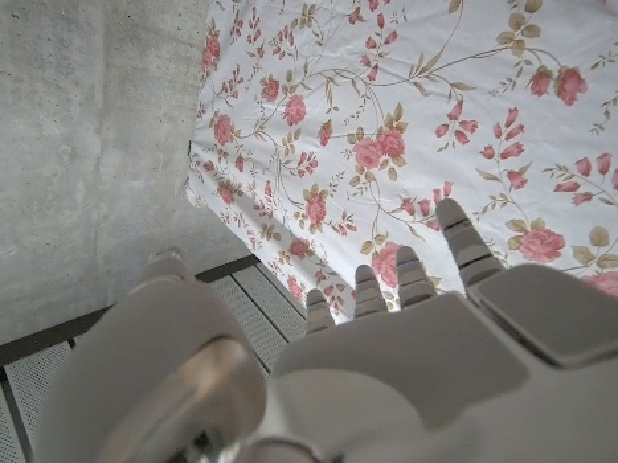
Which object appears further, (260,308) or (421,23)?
(260,308)

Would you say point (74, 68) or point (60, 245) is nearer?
point (74, 68)

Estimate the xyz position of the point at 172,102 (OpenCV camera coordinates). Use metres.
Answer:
(-0.430, -0.372, 0.931)

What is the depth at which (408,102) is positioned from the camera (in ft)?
1.624

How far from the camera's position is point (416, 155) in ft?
1.624

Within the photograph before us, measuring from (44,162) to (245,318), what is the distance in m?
0.895

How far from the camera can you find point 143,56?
2.679 ft

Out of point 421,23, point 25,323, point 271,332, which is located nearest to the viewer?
point 421,23

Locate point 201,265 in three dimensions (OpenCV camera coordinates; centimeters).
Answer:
(-50.6, 14.7, 136.5)

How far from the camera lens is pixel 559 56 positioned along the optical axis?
376 mm

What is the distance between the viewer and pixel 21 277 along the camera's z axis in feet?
2.782

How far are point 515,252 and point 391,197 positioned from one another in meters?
0.199

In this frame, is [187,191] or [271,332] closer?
[187,191]

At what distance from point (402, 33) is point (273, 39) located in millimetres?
305

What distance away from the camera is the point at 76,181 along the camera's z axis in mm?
837

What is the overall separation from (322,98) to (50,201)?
2.620ft

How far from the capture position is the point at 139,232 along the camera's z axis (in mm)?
1055

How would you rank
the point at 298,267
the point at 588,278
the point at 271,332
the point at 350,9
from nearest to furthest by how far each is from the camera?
the point at 588,278 < the point at 350,9 < the point at 298,267 < the point at 271,332

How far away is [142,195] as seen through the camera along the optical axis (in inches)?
39.31

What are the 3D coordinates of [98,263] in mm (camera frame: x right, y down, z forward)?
(-729, 104, 997)

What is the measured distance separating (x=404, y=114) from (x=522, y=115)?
16.3 centimetres

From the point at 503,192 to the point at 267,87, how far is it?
520mm

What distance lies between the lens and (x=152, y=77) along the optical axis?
0.859 metres
